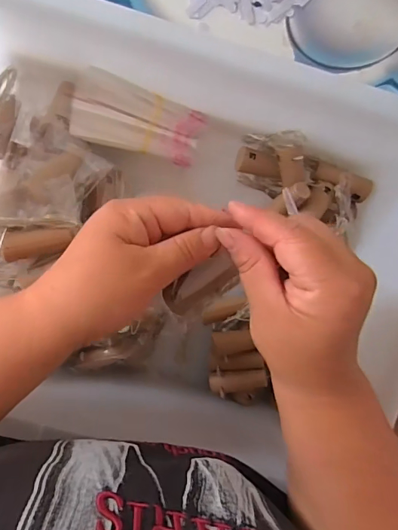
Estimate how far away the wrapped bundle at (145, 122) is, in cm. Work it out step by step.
Endpoints: (72, 98), (196, 144)
Physical size ≈ 10.7 cm
Size in the image = √((196 - 72)² + (144 - 98)²) = 132 px
Focal length ≈ 420 px
Depth = focal length × physical size / size in the image = 420 × 10.7 / 132 = 34.0 cm
